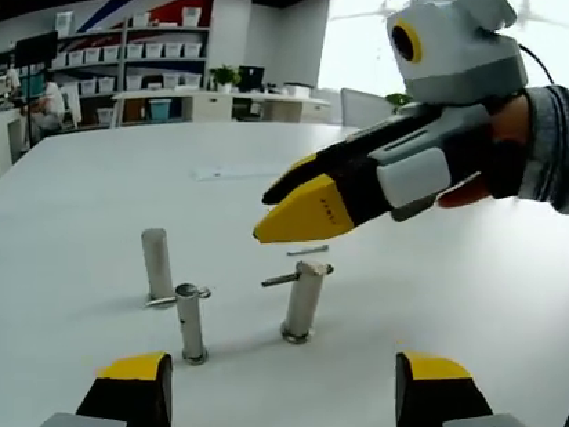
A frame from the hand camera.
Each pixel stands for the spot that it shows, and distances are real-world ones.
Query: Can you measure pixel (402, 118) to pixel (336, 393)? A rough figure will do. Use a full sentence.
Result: From pixel (402, 118) to pixel (336, 393) it is 183 millimetres.
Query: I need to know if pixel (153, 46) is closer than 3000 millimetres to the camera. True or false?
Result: false
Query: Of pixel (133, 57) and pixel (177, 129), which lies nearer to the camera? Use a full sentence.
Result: Comparing pixel (133, 57) and pixel (177, 129), the smaller distance from the camera belongs to pixel (177, 129).
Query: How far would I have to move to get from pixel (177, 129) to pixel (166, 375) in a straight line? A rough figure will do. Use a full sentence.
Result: The straight-line distance between pixel (177, 129) and pixel (166, 375) is 903 millimetres.
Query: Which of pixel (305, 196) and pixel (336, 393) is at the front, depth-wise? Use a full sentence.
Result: From the camera's viewpoint, the closer of pixel (305, 196) and pixel (336, 393) is pixel (305, 196).
